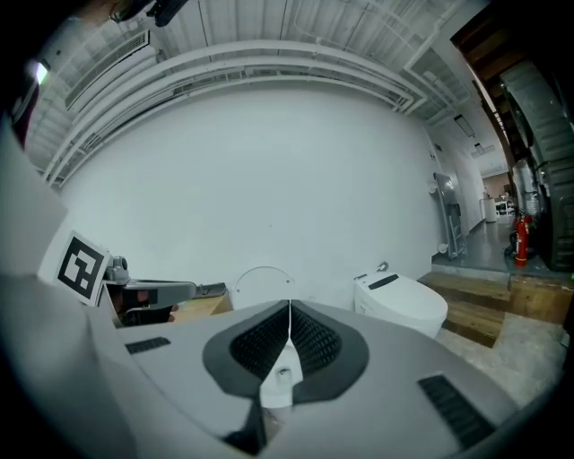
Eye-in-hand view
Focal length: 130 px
please estimate depth for the point at (348,203)
[A] 1037 mm
[B] 2254 mm
-> [A] 1037 mm
The point at (262,146) is how far from the point at (237,115)?
[A] 871 mm
[B] 430 mm
-> [B] 430 mm
what is distance between the point at (348,203) and the point at (368,197)
[A] 892 mm
[B] 222 mm
[C] 445 mm
[D] 1787 mm
-> [B] 222 mm
How far back is the point at (262,146) relative to the point at (260,278), as seen by the camera?
[A] 791 mm
[B] 446 mm
[C] 251 mm
-> [C] 251 mm
For this image, determine the depth of the point at (237,115).
[A] 927 mm
[B] 477 mm
[C] 245 mm
[D] 1803 mm
-> [A] 927 mm
